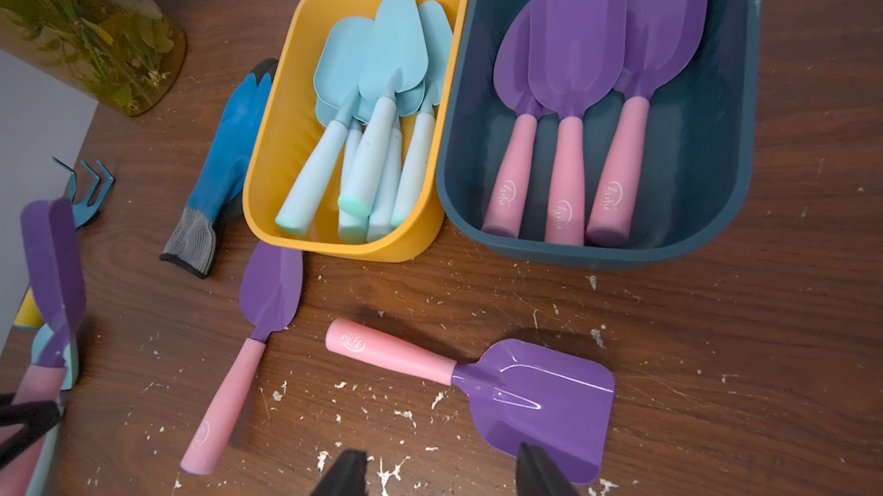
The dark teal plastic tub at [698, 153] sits two hundred fifty millimetres from the gripper's fingertips.
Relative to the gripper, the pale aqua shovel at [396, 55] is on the left.
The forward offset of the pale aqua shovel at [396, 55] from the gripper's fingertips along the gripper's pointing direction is two hundred eighty millimetres.
